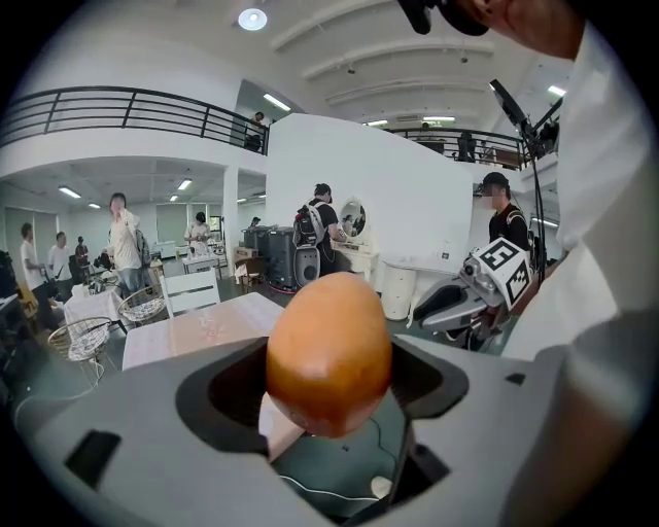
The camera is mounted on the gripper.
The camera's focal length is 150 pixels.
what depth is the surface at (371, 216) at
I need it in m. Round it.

2.38 metres.

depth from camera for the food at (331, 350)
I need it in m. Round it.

0.08 metres.

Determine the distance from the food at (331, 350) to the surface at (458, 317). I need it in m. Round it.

0.22 metres.

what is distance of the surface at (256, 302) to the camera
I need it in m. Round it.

0.77 metres.

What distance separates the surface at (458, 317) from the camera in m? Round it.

0.18 metres.

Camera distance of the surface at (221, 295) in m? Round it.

2.44 metres.

